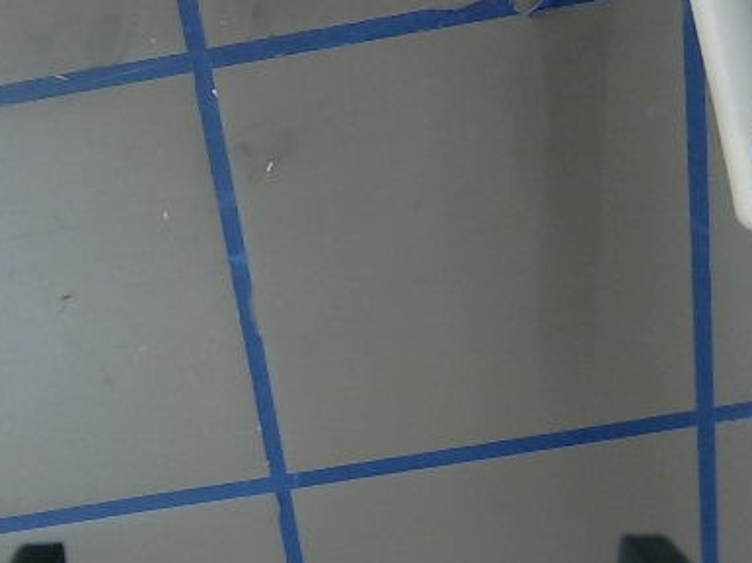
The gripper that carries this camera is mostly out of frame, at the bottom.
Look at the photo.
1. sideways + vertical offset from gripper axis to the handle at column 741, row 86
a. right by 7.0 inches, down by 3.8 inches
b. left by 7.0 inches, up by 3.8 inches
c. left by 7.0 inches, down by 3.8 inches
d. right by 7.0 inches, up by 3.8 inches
d. right by 7.0 inches, up by 3.8 inches
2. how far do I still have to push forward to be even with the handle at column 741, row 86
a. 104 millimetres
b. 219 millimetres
b. 219 millimetres
